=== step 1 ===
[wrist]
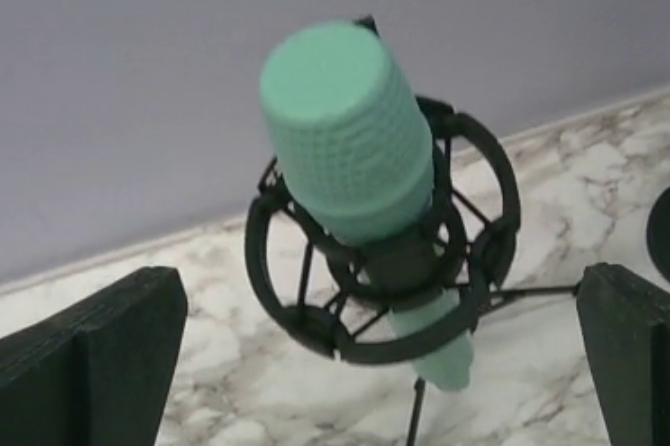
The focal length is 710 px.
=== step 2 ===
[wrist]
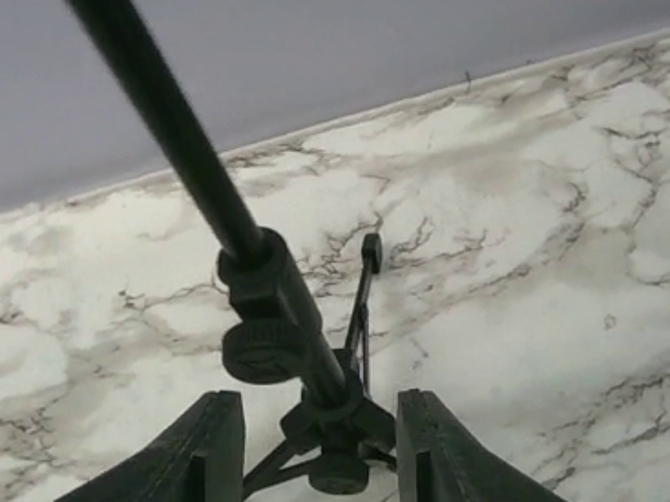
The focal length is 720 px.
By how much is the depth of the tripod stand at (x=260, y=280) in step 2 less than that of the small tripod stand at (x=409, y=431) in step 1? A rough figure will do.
300 mm.

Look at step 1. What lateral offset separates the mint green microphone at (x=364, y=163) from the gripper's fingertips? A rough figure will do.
Left: 5 mm.

